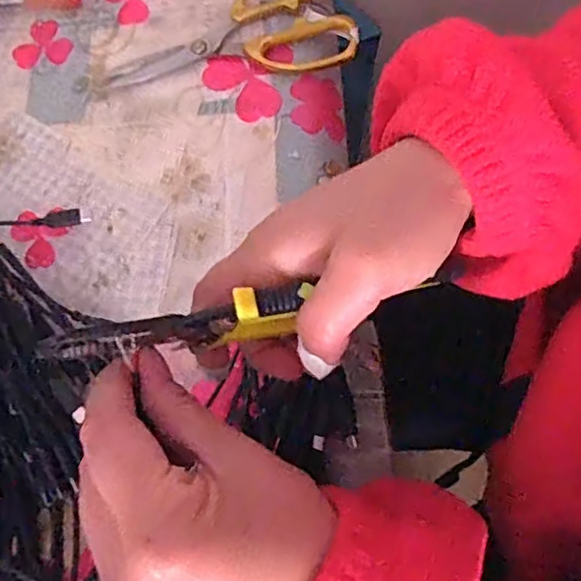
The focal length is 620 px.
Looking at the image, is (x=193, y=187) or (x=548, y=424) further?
(x=193, y=187)

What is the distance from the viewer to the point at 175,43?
0.44 m

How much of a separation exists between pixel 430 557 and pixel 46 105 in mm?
388

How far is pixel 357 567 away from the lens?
209 millimetres

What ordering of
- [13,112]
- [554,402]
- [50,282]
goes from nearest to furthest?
[554,402] → [50,282] → [13,112]

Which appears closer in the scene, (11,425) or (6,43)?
(11,425)

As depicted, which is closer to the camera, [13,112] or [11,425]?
[11,425]

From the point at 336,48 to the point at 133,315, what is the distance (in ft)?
0.77

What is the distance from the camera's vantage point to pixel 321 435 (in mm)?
340

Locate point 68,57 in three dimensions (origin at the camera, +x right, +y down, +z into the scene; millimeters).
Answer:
(-160, -169, 454)

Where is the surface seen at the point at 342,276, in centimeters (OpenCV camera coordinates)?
(1.9, -0.5, 22.0)

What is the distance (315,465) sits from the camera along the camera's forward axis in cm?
32.9

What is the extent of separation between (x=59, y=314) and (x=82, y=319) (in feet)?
0.04

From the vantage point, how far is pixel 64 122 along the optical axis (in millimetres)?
439

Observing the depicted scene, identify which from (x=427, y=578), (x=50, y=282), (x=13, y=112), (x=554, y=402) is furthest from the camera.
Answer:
(x=13, y=112)

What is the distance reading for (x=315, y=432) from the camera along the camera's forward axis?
0.34 m

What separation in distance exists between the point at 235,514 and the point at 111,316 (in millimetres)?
222

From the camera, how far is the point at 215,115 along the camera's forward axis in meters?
0.43

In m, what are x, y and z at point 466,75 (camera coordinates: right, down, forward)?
(0.067, -0.082, 0.232)

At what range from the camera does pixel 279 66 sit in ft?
1.40

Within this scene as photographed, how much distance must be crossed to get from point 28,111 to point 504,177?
0.35m

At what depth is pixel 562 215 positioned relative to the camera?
233 mm

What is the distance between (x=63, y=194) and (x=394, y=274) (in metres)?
0.28
